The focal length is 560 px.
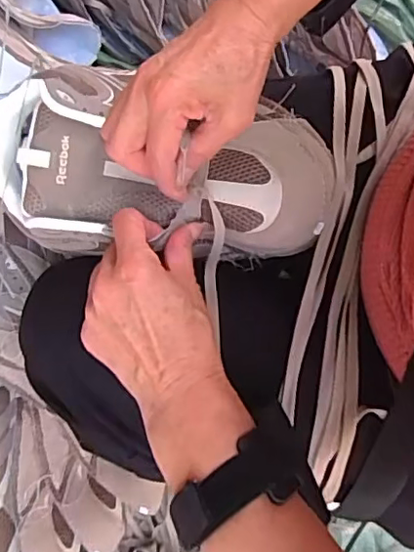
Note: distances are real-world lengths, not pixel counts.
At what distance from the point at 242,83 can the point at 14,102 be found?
187mm

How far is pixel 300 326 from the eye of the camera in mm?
401

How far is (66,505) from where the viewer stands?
1.866 feet

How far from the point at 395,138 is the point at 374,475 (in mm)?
226

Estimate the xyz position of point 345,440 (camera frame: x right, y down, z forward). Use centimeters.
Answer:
(8.6, 10.0, 39.7)

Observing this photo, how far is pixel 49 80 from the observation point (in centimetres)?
38.0

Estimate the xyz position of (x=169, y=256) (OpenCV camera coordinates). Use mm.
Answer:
(-26, -15, 385)

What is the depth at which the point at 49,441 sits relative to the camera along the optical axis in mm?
571

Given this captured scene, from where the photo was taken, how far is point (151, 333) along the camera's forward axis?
1.108 ft

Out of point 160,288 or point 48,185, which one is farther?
point 48,185

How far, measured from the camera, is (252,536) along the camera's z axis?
0.30 metres

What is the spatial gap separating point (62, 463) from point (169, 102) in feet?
1.29

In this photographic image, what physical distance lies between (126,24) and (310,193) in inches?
18.47

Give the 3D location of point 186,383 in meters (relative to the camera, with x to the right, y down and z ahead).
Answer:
(-0.013, 0.057, 0.331)

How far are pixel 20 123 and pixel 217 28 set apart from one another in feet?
0.58

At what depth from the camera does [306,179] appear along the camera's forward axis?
0.39 meters

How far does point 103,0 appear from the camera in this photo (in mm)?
702

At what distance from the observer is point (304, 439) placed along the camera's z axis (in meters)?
0.39

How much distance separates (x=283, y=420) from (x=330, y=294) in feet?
0.29
